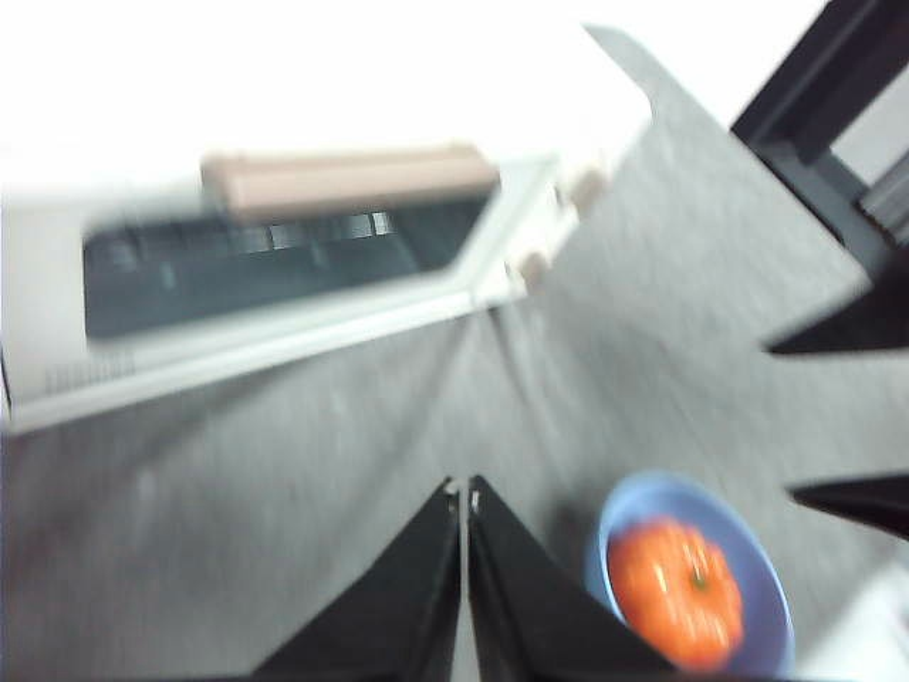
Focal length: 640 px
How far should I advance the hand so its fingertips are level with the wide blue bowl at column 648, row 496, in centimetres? 26.9 cm
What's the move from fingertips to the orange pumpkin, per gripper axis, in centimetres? right by 12.5 cm; down by 20.2 cm; forward by 21.6 cm
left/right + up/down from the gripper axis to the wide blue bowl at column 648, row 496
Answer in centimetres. right by 12.3 cm; down by 18.1 cm
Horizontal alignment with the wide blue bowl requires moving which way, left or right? right
